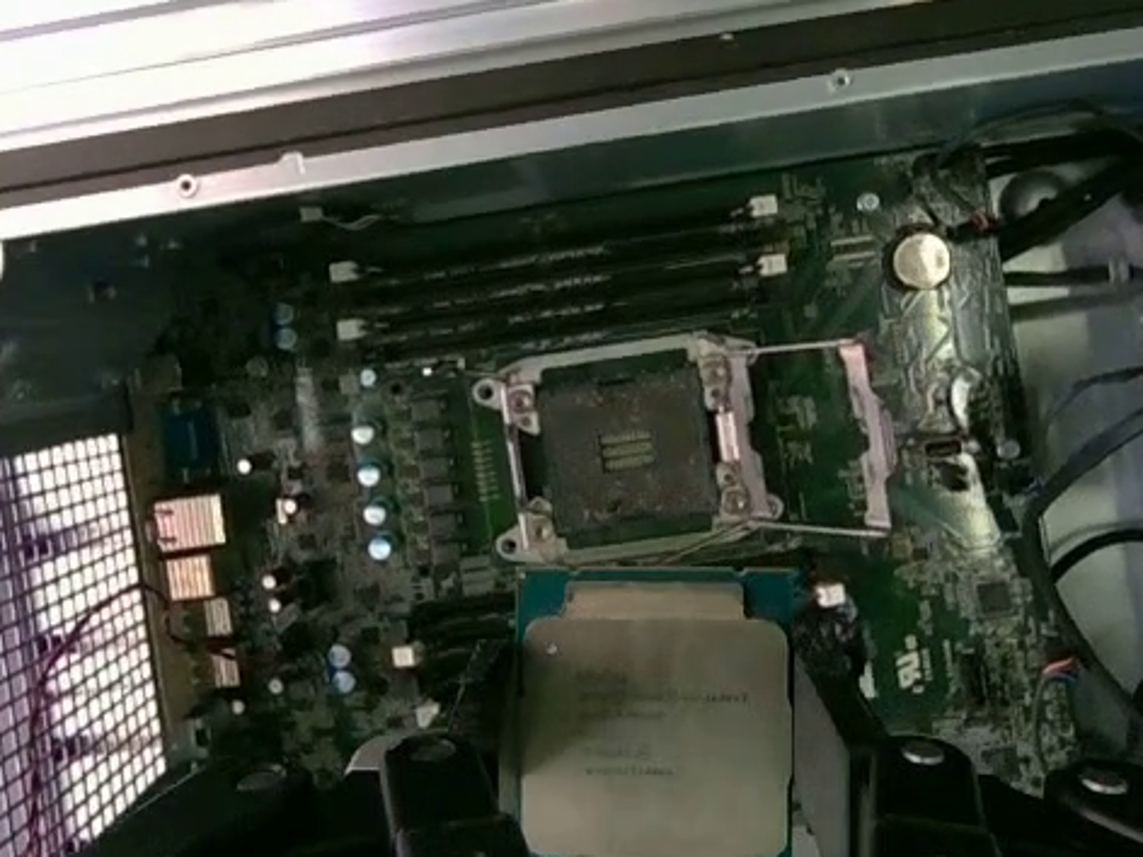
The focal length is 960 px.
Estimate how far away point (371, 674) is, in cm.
34.6
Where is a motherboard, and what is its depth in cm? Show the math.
Pixel: (417, 405)
Edges: (154, 537), (1028, 465)
Size in pixels = sqrt((1028 - 154)^2 + (537 - 465)^2) = 877 px
Actual size: about 30.4 cm
Distance from the camera = focal length * actual size / size in pixels = 960 * 30.4 / 877 = 33.3 cm
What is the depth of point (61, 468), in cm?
28.0
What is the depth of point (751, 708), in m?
0.151
